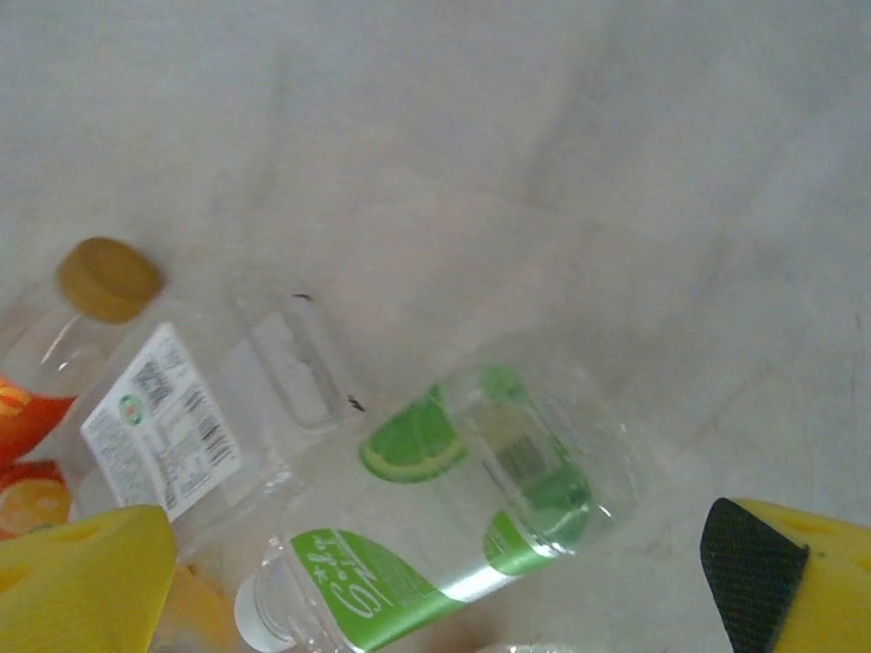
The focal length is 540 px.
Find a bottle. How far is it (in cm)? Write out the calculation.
Location: (506, 468)
Endpoints: (376, 428), (476, 599)
Size in pixels = √((476 − 376)² + (599 − 428)²) = 198 px
True size ≈ 5.2 cm
Depth = focal length × true size / size in pixels = 540 × 5.2 / 198 = 14.2 cm
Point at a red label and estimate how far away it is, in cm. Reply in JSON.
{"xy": [29, 415], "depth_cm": 27.3}
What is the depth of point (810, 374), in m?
0.144
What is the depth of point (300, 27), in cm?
21.7
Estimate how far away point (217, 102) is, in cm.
24.4
